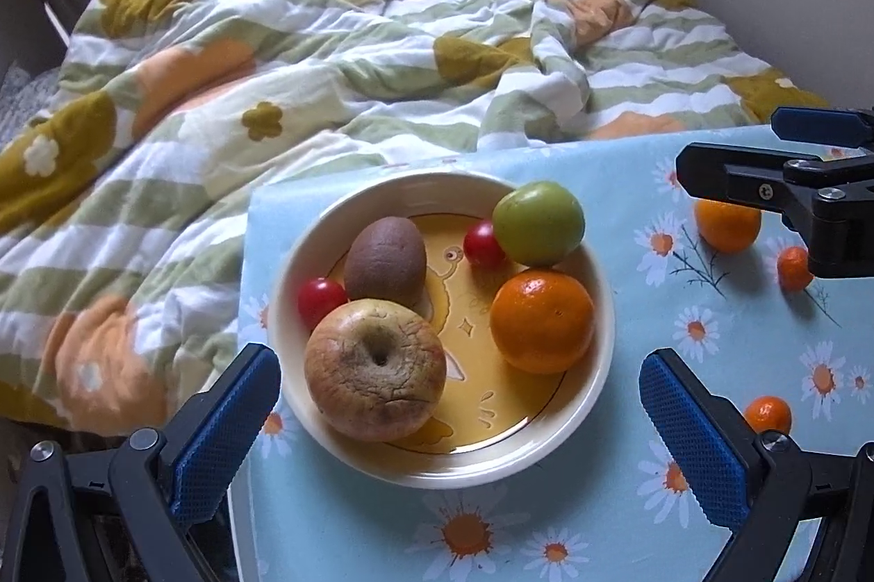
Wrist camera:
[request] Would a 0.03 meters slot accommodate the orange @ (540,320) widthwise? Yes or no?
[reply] no
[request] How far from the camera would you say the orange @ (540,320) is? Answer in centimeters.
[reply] 21.1 centimeters
